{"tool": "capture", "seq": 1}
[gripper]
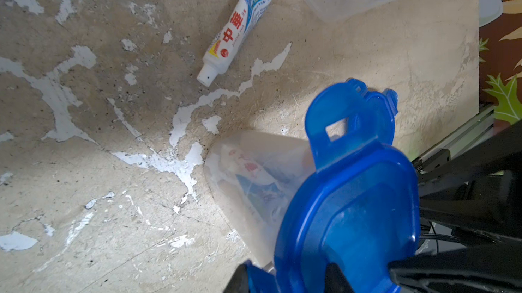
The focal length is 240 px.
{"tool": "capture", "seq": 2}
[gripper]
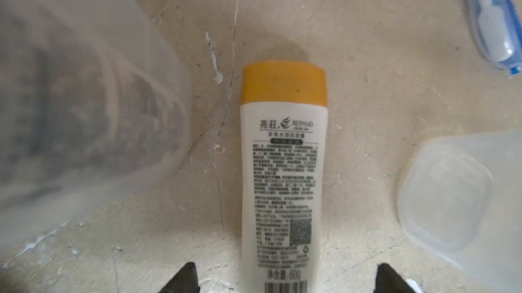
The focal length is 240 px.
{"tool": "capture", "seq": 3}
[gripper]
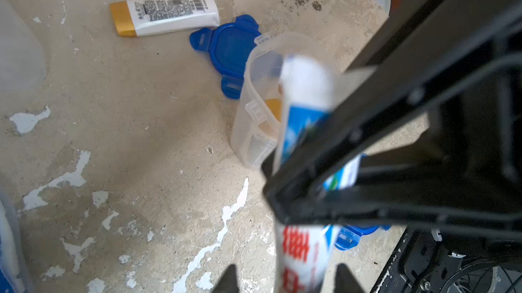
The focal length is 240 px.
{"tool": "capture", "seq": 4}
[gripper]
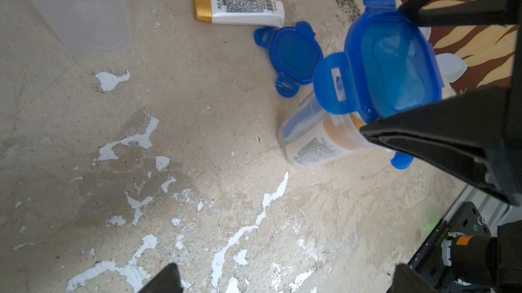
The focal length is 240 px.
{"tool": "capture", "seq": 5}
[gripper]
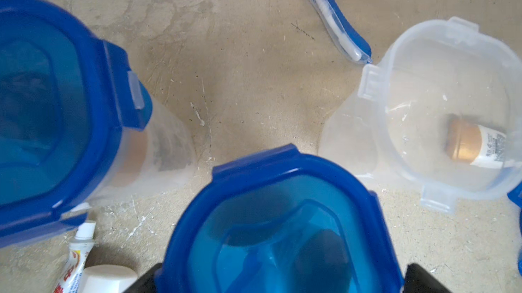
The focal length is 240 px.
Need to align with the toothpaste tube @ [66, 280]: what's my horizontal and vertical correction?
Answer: I'd say 17.6 cm left and 8.9 cm down.
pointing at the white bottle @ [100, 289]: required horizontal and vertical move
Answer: Translate 14.6 cm left and 9.1 cm down.
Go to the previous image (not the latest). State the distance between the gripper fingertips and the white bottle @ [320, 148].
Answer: About 15.4 cm from the white bottle @ [320, 148].
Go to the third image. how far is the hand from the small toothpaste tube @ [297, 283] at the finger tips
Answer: Estimated at 1.9 cm.
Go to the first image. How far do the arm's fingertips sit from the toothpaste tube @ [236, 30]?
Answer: Something like 16.7 cm.
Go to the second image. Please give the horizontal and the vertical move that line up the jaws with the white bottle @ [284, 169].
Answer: I'd say 0.1 cm left and 3.1 cm up.
